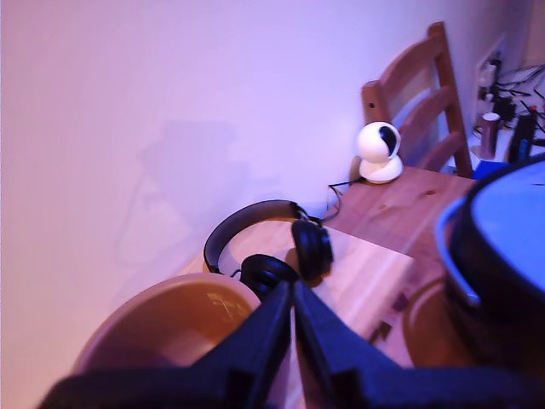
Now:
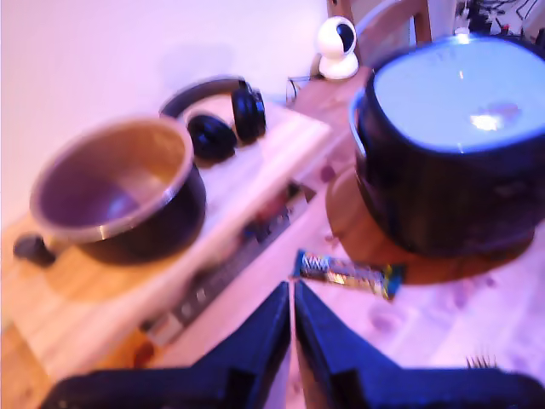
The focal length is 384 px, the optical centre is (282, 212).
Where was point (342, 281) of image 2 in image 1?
out of view
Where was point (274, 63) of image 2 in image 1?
[317, 176]
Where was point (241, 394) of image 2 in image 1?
on the gripper
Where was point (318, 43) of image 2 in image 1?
[359, 147]
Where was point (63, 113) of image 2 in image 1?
[104, 268]
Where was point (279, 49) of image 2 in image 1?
[321, 162]
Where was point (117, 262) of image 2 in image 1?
out of view
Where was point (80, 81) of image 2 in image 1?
[123, 231]
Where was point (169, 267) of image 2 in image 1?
out of view
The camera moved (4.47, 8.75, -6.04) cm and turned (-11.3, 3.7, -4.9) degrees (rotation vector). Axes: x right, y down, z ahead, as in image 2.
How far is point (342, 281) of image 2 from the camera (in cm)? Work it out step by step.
In image 1: out of view, so can't triangulate
Depth ≈ 54.0 cm
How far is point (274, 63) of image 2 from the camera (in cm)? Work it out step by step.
In image 1: (317, 176)
Lens distortion: small
With the camera's turn undone = (317, 176) rotated by (11.3, -3.7, 4.9) degrees = (299, 100)
Parallax in y = 100 - 63 = 37 px
Pixels from centre = 100 - 212 = -112 px
Depth = (focal length * move down - pixels from centre * move ahead) / parallax = (384 * 8.75 - (-112) * (-6.04)) / 37 = (3360 - 676.48) / 37 = 2683.52 / 37 = 72.5 cm
